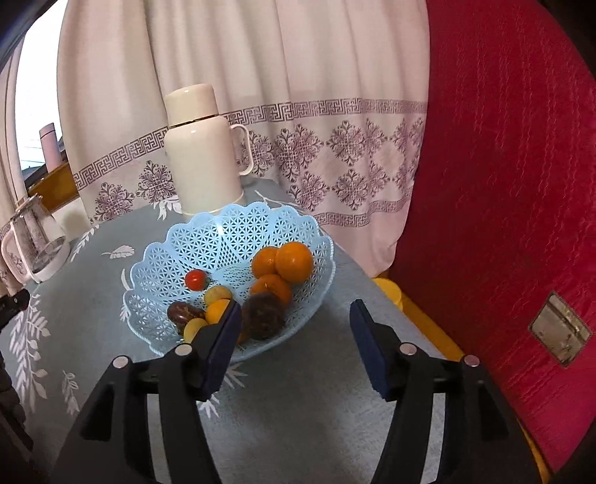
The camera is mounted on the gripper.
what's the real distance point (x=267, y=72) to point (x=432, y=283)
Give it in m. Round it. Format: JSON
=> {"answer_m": 1.02}
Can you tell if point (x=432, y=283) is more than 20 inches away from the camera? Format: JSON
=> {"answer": true}
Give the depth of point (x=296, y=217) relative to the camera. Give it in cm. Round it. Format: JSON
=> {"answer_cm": 26}
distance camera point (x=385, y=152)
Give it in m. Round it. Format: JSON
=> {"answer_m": 0.74}
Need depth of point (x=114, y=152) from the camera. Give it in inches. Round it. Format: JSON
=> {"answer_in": 17}
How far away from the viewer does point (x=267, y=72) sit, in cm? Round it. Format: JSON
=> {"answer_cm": 45}
